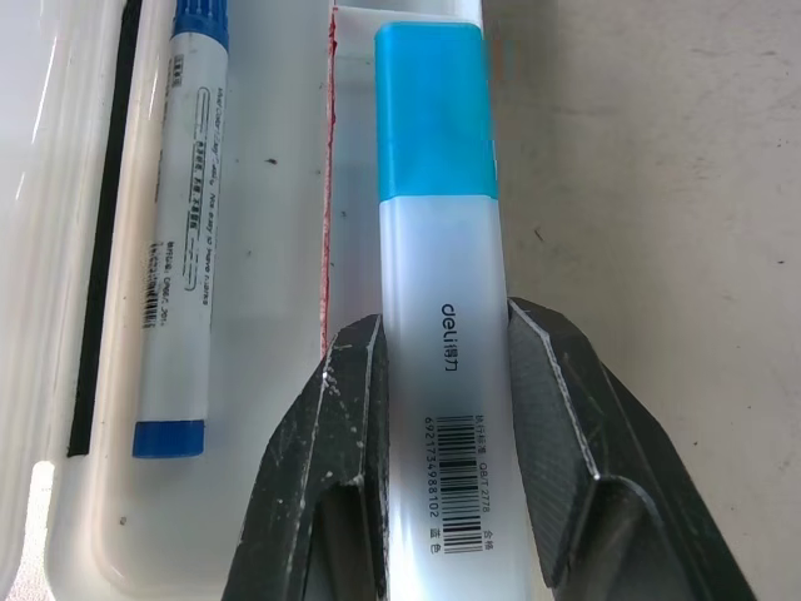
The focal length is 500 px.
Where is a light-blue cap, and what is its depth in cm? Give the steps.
Position in the image: (433, 152)
Edges: (377, 112), (490, 109)
Size in pixels = sqrt((490 - 377)**2 + (112 - 109)**2) = 113 px
Actual size ~ 2.5 cm
Depth = focal length * actual size / size in pixels = 500 * 2.5 / 113 = 11.1 cm
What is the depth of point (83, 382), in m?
0.09
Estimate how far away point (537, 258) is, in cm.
11.5
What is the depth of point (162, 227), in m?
0.10
